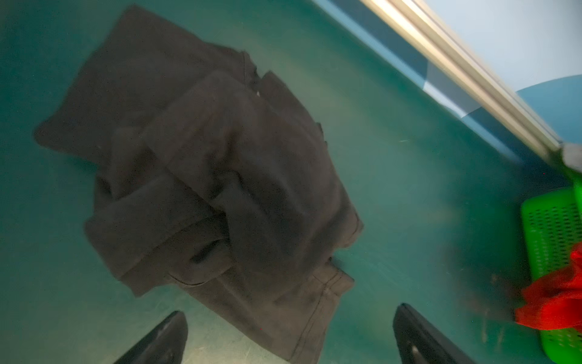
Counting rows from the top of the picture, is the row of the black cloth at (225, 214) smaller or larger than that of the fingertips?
The row number is smaller for the black cloth at (225, 214).

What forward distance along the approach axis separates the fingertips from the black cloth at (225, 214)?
Around 6.8 centimetres to go.

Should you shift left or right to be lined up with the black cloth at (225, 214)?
Easy: left.

